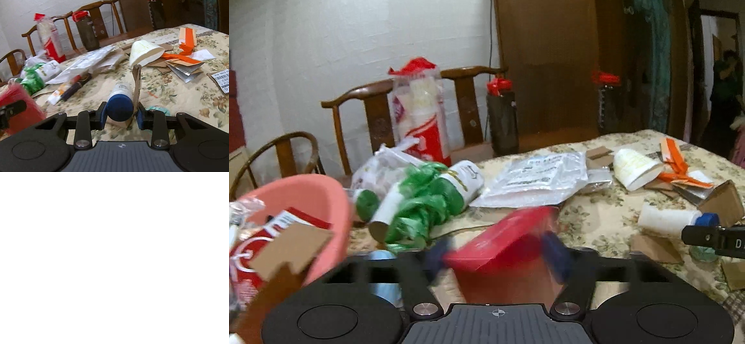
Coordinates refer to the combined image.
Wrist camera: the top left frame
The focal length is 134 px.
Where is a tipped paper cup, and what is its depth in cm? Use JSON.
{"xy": [144, 54], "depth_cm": 30.5}
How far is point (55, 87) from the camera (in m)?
0.34
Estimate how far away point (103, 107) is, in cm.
11.4
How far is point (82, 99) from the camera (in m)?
0.28
